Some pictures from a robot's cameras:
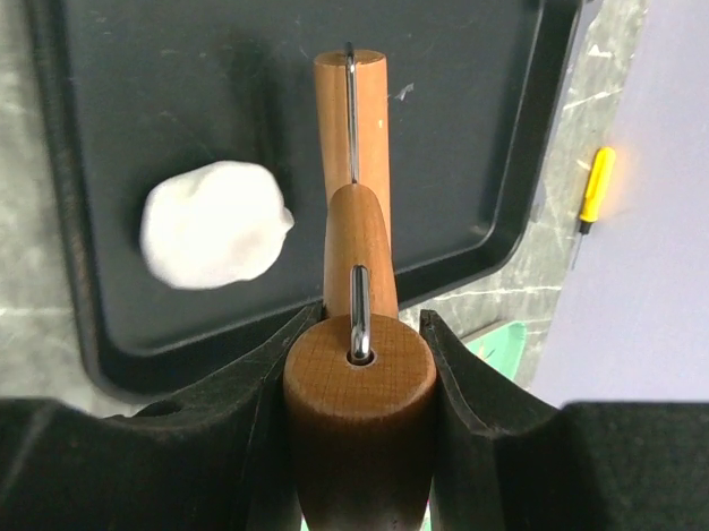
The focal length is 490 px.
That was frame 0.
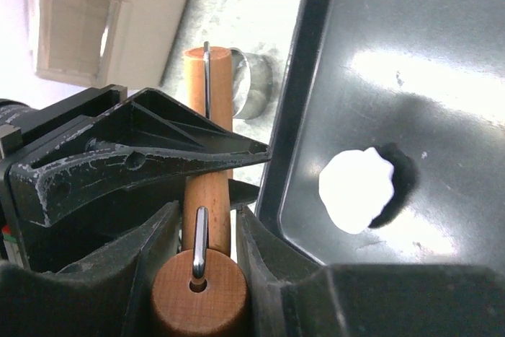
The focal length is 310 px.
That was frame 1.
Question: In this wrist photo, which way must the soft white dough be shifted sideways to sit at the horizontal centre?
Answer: Left

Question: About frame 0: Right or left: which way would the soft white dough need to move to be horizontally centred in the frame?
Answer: Right

